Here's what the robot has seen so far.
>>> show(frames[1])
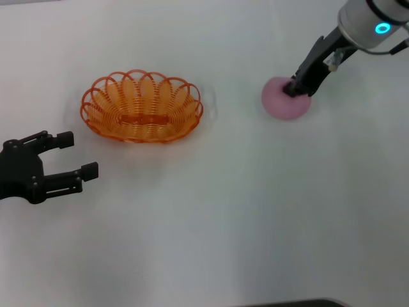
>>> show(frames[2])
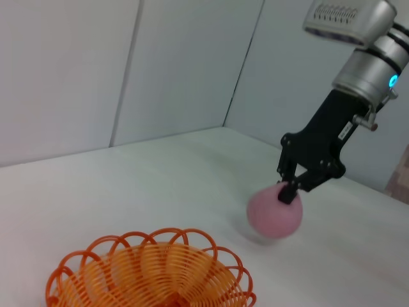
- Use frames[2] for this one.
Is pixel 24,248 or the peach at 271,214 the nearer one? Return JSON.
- {"estimate": "pixel 24,248"}
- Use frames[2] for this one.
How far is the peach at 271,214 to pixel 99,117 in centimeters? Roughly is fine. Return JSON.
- {"estimate_cm": 29}
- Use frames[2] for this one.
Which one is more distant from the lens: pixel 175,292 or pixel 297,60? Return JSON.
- {"estimate": "pixel 297,60"}
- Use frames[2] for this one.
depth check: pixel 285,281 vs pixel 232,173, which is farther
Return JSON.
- {"estimate": "pixel 232,173"}
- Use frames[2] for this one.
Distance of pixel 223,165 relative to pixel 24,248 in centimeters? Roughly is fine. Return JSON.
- {"estimate_cm": 40}
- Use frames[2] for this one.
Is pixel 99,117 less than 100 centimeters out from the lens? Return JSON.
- {"estimate": true}
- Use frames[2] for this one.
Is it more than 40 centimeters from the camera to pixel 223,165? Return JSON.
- {"estimate": true}
